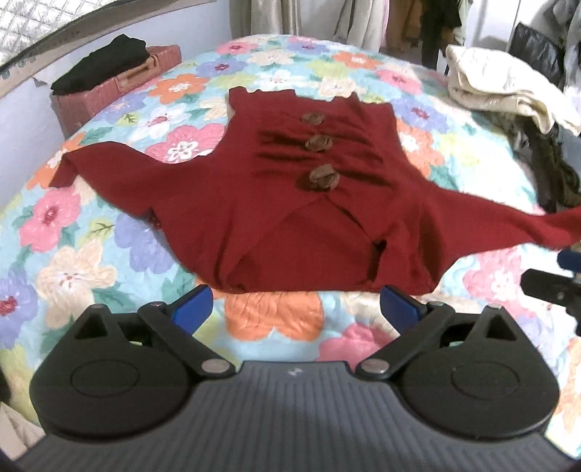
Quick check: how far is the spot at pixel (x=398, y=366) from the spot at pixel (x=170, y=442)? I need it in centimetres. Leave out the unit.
5.6

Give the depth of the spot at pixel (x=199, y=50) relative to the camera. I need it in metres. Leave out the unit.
1.147

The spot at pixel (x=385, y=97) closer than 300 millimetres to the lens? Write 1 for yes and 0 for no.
0

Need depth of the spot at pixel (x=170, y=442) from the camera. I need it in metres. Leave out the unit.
0.036

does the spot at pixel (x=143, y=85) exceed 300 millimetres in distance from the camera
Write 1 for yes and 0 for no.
1

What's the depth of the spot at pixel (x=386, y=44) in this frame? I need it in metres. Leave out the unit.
1.014

